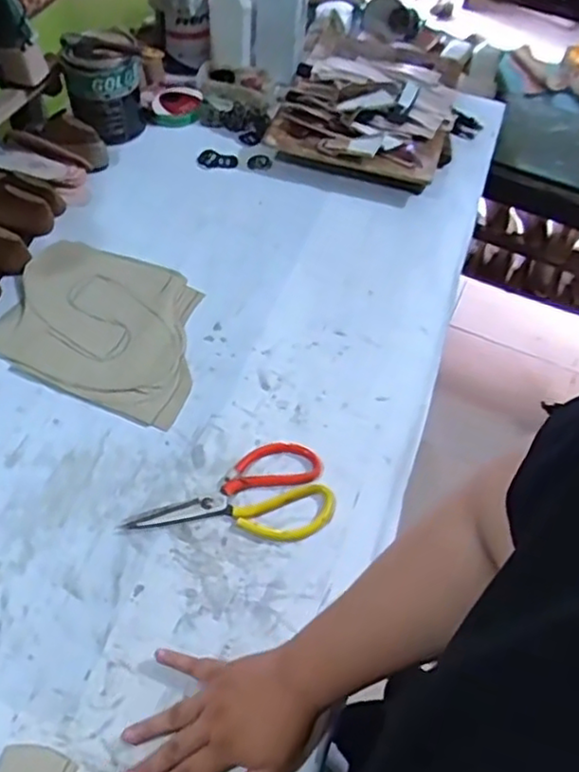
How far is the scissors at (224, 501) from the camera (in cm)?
70.6
